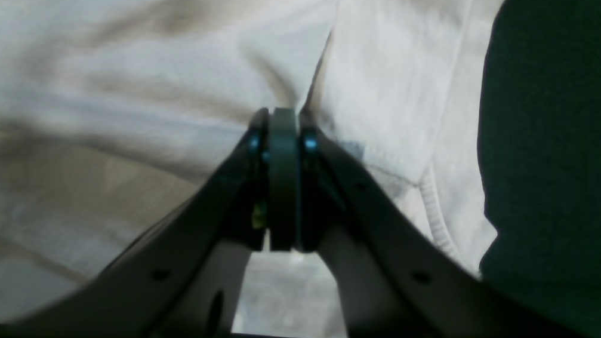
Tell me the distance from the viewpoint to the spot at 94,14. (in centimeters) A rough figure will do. 13 cm
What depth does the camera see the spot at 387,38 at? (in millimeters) 142 mm
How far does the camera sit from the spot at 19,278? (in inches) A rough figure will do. 7 in
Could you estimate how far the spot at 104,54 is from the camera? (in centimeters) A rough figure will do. 13 cm
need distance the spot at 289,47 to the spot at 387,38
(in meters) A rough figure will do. 0.04 m
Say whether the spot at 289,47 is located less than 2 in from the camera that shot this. Nope
